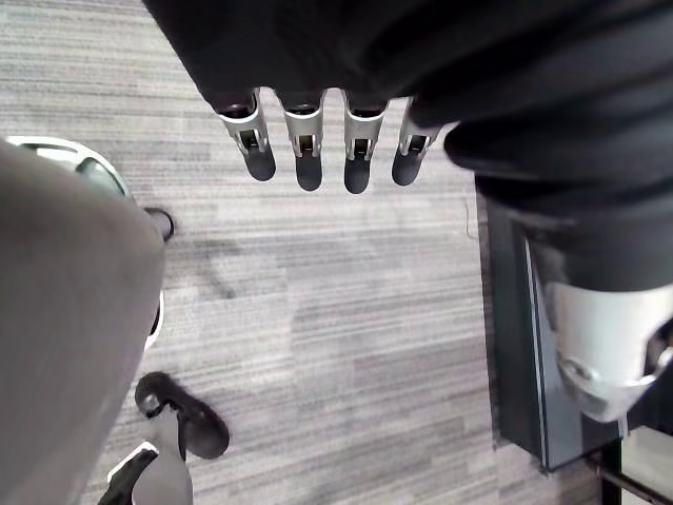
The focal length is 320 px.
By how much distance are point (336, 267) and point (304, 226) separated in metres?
0.101

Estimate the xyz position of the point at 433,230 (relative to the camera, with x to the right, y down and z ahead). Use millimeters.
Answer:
(211, -48, 690)

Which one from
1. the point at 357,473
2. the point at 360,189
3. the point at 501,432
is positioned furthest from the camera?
the point at 501,432

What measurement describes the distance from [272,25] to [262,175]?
10.4 cm

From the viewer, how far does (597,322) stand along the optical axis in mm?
79

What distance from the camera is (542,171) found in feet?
0.204

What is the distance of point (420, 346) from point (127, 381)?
604mm

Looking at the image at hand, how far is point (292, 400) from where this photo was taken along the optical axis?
0.608m

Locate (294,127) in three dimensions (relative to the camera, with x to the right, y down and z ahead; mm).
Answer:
(-17, -52, 134)

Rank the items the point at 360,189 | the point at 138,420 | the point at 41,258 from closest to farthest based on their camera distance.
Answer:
the point at 41,258 < the point at 360,189 < the point at 138,420

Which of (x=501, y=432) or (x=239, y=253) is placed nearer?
(x=239, y=253)

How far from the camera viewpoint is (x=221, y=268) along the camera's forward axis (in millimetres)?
579

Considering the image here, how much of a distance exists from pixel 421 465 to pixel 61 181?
78.7 cm

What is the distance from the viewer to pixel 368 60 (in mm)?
68

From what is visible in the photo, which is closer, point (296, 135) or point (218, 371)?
point (296, 135)

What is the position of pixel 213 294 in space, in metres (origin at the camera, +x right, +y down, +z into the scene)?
(-0.218, 0.075, 0.577)

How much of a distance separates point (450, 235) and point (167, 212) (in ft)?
1.816

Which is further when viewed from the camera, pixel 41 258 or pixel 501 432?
pixel 501 432

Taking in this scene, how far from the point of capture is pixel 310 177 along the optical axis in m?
0.175

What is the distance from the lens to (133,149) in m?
0.541

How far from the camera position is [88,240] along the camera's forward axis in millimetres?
130

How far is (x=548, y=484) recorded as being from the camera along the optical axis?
0.773 metres

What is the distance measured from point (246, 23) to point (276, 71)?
1.3 cm
